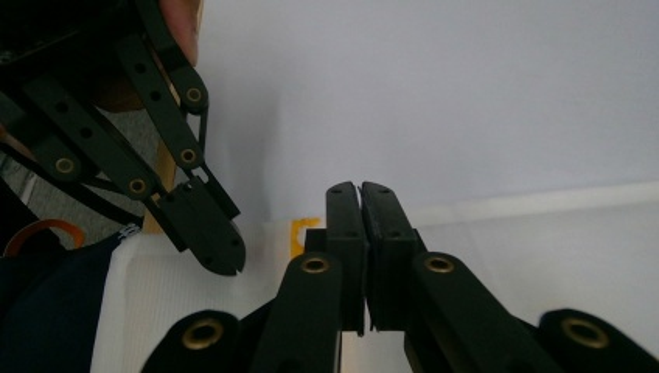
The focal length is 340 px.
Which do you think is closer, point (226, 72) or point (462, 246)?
point (462, 246)

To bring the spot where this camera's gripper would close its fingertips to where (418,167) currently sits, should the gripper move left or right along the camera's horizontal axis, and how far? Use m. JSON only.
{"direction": "right", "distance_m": 0.039}

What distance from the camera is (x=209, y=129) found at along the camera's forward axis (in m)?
0.188

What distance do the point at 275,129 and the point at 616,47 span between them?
24.0 cm

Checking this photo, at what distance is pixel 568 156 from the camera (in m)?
0.184

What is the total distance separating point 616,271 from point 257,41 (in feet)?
0.756

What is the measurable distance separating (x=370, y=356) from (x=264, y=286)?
52mm

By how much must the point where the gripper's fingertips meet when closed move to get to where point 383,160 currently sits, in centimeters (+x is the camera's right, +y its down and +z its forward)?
(2.0, -2.0, 6.8)

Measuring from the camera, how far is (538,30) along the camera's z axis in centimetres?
23.9

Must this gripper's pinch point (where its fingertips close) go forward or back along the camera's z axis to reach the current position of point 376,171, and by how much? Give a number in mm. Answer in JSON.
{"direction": "forward", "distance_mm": 65}

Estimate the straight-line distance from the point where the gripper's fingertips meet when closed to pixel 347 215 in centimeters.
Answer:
3.5

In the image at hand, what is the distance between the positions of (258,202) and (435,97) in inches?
4.84

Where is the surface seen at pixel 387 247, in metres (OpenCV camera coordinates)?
(0.012, 0.013, 0.068)

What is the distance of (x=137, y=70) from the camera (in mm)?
114

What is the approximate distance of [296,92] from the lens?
0.203m

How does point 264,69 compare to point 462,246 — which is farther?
point 264,69

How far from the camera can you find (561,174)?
17.7 cm

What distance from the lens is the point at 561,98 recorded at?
206 millimetres

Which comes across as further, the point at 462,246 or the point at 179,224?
the point at 462,246

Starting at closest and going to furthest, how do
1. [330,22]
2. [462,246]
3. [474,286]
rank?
[474,286] < [462,246] < [330,22]

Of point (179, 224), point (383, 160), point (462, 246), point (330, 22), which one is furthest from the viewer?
point (330, 22)

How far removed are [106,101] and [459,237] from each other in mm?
157

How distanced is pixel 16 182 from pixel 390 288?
0.999 metres

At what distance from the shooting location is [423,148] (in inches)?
7.27

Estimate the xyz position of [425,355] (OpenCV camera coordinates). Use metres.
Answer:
(0.018, 0.032, 0.063)

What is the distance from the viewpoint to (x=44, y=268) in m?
0.208

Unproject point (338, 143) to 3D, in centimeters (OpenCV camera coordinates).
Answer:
(0.5, -2.3, 18.5)
